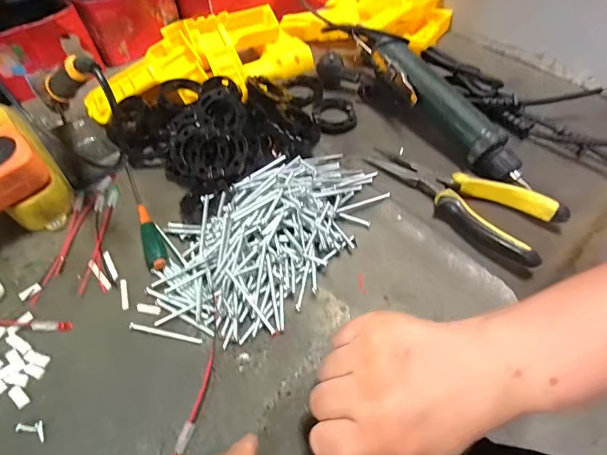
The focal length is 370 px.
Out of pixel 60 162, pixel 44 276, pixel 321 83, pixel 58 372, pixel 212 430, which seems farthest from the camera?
pixel 321 83

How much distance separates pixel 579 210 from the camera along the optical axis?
36.1 cm

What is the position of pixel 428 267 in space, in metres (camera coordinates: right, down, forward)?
(0.110, 0.035, 0.328)

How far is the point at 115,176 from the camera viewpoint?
1.279 feet

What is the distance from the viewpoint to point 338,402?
0.685 feet

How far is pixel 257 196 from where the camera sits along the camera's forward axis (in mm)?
343

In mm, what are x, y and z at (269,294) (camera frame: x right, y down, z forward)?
(-28, 54, 301)

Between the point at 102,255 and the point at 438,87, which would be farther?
the point at 438,87

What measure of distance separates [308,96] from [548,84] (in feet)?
1.085

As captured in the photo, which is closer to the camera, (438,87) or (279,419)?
(279,419)

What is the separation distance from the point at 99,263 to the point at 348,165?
26.5cm

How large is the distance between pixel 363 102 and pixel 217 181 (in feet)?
0.752

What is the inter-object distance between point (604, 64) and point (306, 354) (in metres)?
0.511

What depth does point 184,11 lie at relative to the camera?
0.550 meters

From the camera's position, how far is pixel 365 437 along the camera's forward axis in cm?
19.0

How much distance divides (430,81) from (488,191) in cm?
13.8

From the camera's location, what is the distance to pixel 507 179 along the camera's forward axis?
1.229 feet

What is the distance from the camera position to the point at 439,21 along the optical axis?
564 millimetres

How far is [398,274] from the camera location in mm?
324

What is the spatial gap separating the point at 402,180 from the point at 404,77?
0.118 meters

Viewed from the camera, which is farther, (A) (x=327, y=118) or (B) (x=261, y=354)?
(A) (x=327, y=118)

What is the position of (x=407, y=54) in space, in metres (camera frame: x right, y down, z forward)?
(0.119, -0.197, 0.424)

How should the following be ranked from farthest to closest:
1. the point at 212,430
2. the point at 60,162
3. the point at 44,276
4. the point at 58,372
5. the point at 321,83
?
1. the point at 321,83
2. the point at 60,162
3. the point at 44,276
4. the point at 58,372
5. the point at 212,430
